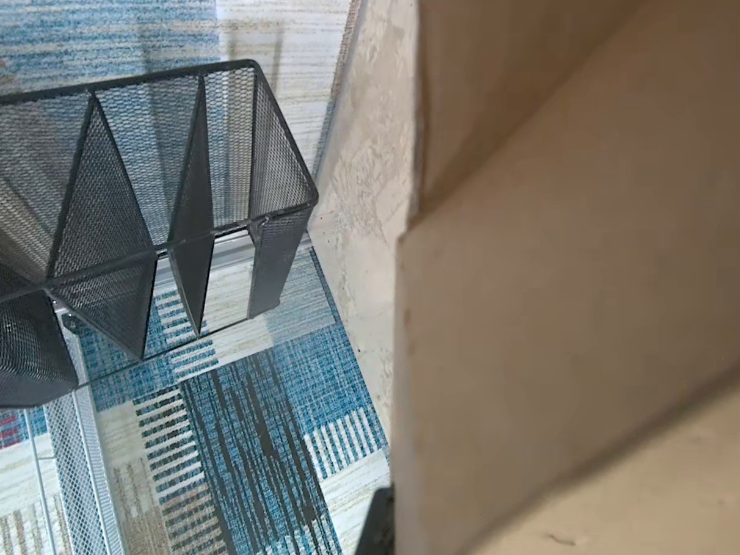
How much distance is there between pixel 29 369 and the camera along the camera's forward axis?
1.309ft

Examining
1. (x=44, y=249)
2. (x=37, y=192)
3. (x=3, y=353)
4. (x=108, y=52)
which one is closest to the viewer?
(x=108, y=52)

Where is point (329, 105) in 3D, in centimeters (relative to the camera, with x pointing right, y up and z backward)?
(-4.3, 17.9, -46.3)

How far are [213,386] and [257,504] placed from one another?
17.3cm

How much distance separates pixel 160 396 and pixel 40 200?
29.8cm

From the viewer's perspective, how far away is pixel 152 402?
0.621 meters

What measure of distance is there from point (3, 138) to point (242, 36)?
0.210m

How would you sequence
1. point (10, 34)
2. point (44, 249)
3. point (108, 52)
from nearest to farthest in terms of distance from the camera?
point (10, 34) → point (108, 52) → point (44, 249)

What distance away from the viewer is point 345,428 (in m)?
0.673

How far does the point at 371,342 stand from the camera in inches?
21.21

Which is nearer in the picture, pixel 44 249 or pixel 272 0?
pixel 272 0

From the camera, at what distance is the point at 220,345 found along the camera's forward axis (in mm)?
667

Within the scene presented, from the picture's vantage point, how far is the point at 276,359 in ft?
2.232

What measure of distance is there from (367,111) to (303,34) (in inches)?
3.50

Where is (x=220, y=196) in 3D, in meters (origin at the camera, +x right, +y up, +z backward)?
(-0.191, 0.099, -0.551)

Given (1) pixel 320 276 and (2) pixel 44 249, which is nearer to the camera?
(2) pixel 44 249

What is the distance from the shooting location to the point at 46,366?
1.433 feet

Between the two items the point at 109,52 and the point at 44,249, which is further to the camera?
the point at 44,249

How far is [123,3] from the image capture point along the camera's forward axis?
306 millimetres

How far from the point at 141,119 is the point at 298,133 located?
0.165 metres

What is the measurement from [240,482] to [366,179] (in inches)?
18.19

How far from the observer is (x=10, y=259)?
47.7cm

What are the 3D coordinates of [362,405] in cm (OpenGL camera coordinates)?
(-0.9, -20.0, -69.1)
